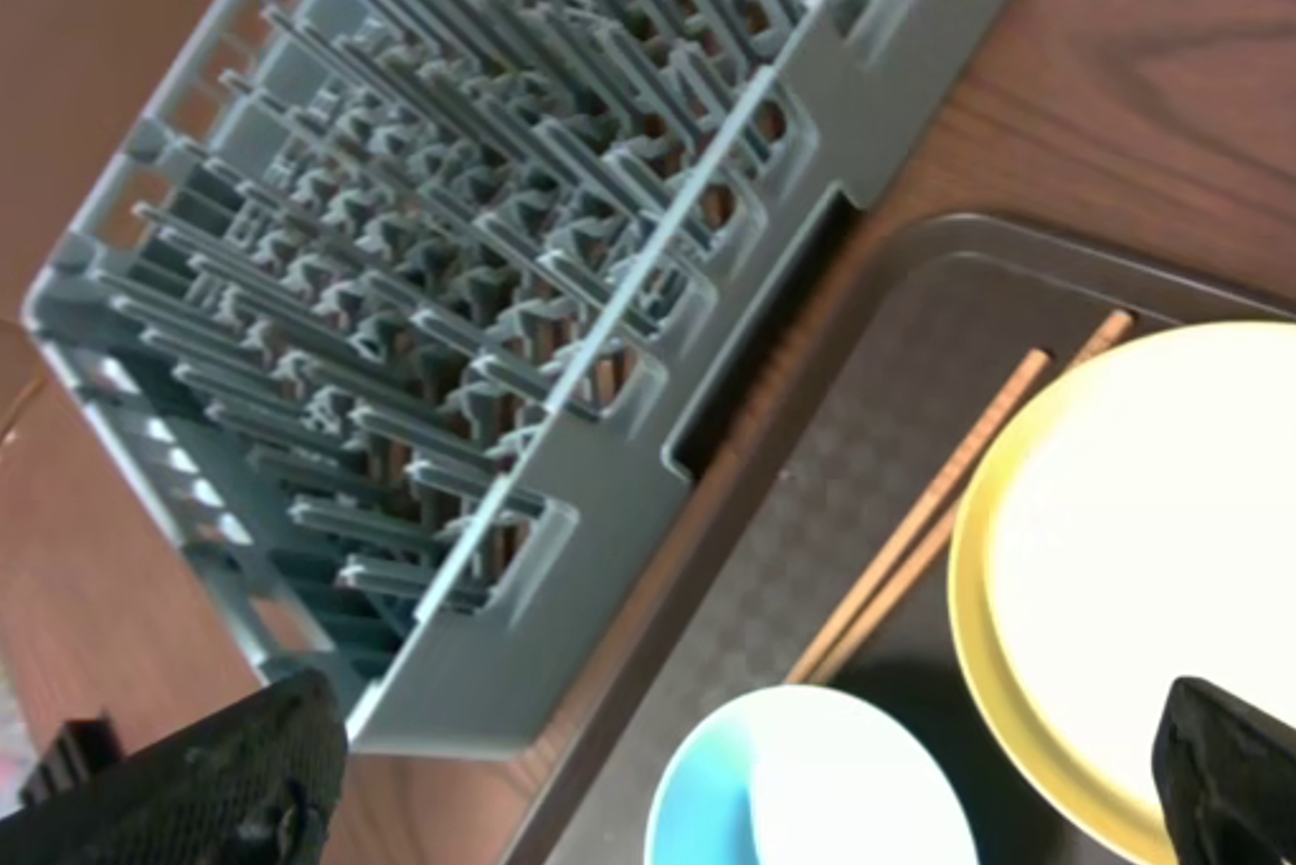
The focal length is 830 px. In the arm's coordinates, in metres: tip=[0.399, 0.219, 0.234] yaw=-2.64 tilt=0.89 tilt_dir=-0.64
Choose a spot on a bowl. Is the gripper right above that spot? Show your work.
Bowl: pixel (805, 812)
Going straight down, the gripper lands at: (1035, 750)
Error right in the image ~ -0.090 m
Error up in the image ~ -0.023 m
Image right, in the arm's axes = (cos(yaw), sin(yaw)) = (cos(-2.64), sin(-2.64)) = (-0.877, -0.481)
Image up, in the arm's axes = (-sin(yaw), cos(yaw)) = (0.481, -0.877)
Move = error right * image right + error up * image up = -0.090 * (-0.877, -0.481) + (-0.023) * (0.481, -0.877) = (0.068, 0.063) m
Target = tip + move = (0.399, 0.219) + (0.068, 0.063) = (0.467, 0.282) m
Distance to move = sqrt(0.068**2 + 0.063**2) = 0.093 m
Lined up (within 0.02 m)? 0.093 >= 0.02, so no
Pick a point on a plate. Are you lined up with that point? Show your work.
Plate: pixel (1261, 503)
Going straight down, the gripper lands at: (1035, 750)
Error right in the image ~ 0.083 m
Error up in the image ~ 0.080 m
Image right, in the arm's axes = (cos(yaw), sin(yaw)) = (cos(-2.64), sin(-2.64)) = (-0.877, -0.481)
Image up, in the arm's axes = (-sin(yaw), cos(yaw)) = (0.481, -0.877)
Move = error right * image right + error up * image up = 0.083 * (-0.877, -0.481) + 0.080 * (0.481, -0.877) = (-0.034, -0.110) m
Target = tip + move = (0.399, 0.219) + (-0.034, -0.110) = (0.365, 0.109) m
Distance to move = sqrt((-0.034)**2 + (-0.110)**2) = 0.115 m
Lined up (within 0.02 m)? 0.115 >= 0.02, so no
